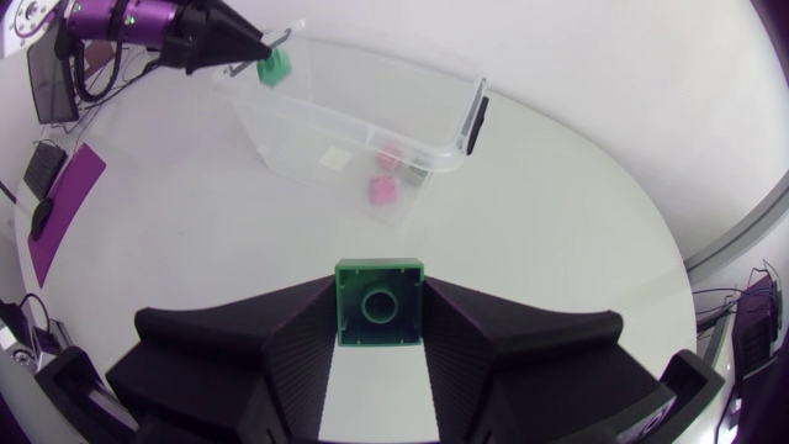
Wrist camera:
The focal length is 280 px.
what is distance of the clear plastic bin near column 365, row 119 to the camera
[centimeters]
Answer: 42.5 centimeters
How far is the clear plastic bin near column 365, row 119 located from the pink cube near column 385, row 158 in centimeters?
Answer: 18.6 centimeters
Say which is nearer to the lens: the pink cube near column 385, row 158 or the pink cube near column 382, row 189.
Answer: the pink cube near column 385, row 158
